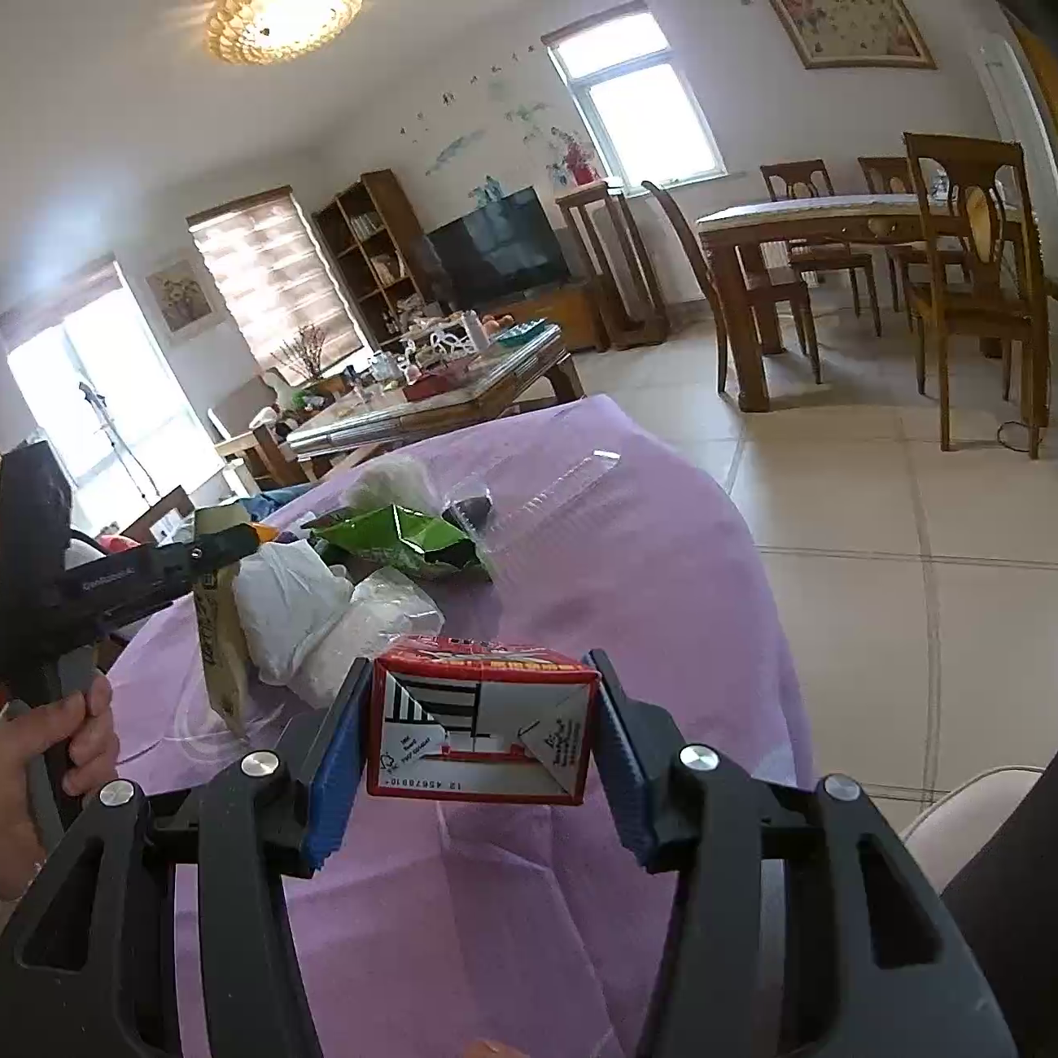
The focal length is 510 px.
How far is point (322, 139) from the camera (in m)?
3.41
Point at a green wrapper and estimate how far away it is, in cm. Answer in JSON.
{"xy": [398, 538], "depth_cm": 30.2}
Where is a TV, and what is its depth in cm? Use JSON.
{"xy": [501, 251], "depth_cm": 324.1}
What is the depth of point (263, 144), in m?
2.95
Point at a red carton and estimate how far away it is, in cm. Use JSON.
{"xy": [465, 721], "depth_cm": 9.6}
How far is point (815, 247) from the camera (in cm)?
191.7
